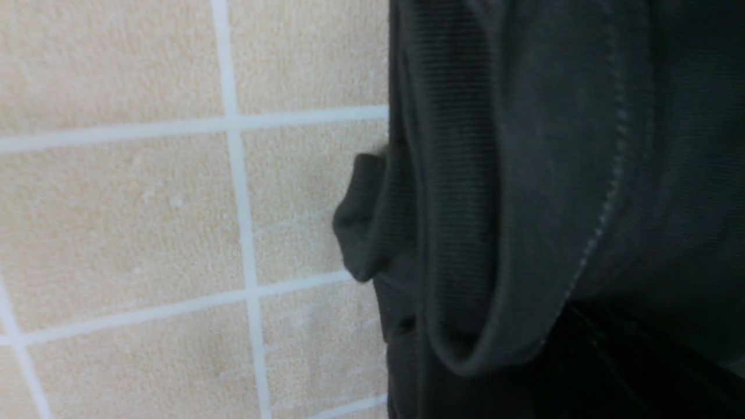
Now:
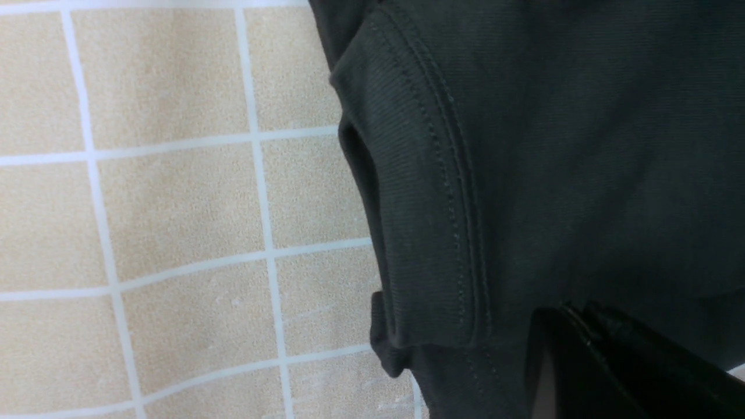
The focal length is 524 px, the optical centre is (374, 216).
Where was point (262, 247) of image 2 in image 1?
[219, 111]
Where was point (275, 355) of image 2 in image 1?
[240, 284]
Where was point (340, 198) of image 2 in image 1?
[349, 36]
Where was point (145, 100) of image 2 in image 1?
out of view
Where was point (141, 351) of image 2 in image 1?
[18, 277]
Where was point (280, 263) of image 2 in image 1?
[250, 141]
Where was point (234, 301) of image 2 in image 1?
[173, 200]
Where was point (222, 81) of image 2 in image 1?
out of view
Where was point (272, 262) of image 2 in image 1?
[237, 137]
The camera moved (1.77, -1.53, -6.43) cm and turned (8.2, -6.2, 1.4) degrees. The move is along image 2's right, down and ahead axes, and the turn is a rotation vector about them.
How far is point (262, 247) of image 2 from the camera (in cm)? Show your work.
Match in image 1: (219, 111)
Lens distortion: small
Corrected for the turn = (219, 111) rotated by (-8.2, 6.2, -1.4) degrees = (280, 192)
Parallax in y = 192 - 247 = -55 px
Pixels from centre = 192 - 216 = -24 px
Depth = (focal length * move down - pixels from centre * move ahead) / parallax = (524 * (-1.53) - (-24) * (-6.43)) / (-55) = (-801.72 - 154.32) / (-55) = -956.04 / (-55) = 17.4 cm
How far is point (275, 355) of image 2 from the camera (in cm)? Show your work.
Match in image 1: (240, 284)
Lens distortion: small
Corrected for the turn = (240, 284) rotated by (-8.2, 6.2, -1.4) degrees = (299, 363)
Parallax in x = 299 - 275 = 24 px
Pixels from centre = 299 - 374 = -75 px
Depth = (focal length * move right - pixels from centre * move ahead) / parallax = (524 * 1.77 - (-75) * (-6.43)) / 24 = (927.48 - 482.25) / 24 = 445.23 / 24 = 18.6 cm
